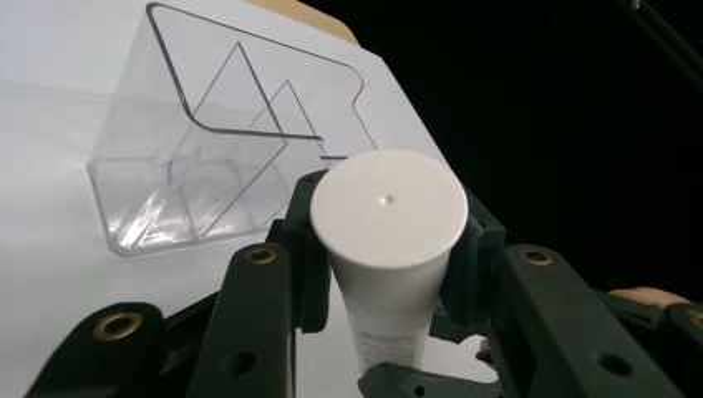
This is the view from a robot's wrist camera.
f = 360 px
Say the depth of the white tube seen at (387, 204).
Roughly 0.083 m

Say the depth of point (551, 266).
Roughly 0.071 m

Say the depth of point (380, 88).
Roughly 0.515 m

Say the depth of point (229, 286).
Roughly 0.065 m

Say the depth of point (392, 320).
Roughly 0.091 m

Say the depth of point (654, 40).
Roughly 0.749 m

